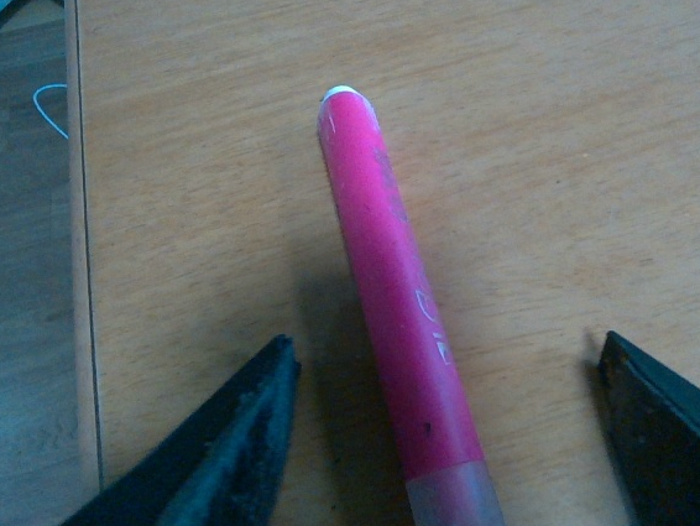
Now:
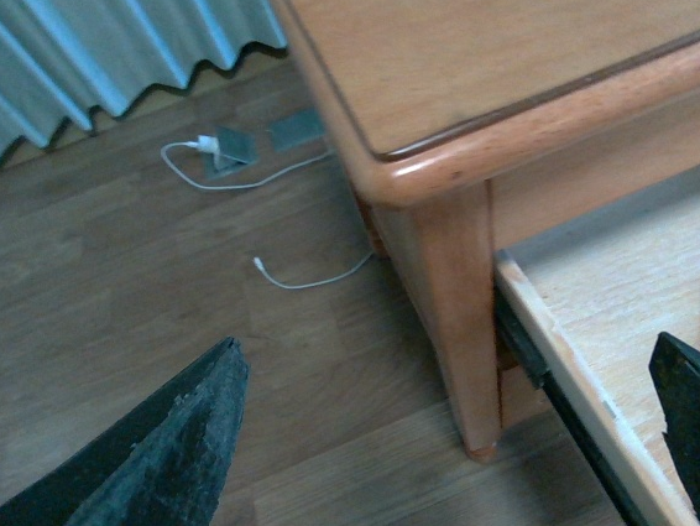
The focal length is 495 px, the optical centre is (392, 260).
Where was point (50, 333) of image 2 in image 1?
out of view
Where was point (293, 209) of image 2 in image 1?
hidden
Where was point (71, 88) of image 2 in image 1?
out of view
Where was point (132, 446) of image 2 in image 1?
on the gripper
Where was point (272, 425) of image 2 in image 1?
hidden
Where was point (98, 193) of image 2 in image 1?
out of view
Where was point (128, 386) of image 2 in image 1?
out of view
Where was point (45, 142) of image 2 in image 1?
out of view
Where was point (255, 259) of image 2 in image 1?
hidden
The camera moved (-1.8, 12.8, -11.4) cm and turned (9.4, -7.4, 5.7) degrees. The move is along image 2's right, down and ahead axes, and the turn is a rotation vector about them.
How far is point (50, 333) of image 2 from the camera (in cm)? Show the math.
Match in image 1: out of view, so can't triangulate
Depth by eye ~ 87.0 cm
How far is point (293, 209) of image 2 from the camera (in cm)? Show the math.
Match in image 1: hidden, so can't triangulate
Depth by eye ~ 94.3 cm
